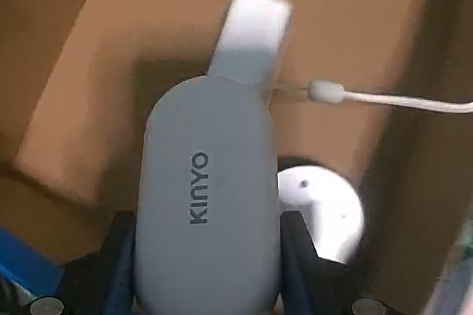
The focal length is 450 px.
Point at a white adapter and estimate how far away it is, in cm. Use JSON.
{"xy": [207, 270], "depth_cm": 9.8}
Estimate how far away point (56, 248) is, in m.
0.19
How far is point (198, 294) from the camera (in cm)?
9.5
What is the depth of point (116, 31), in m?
0.27
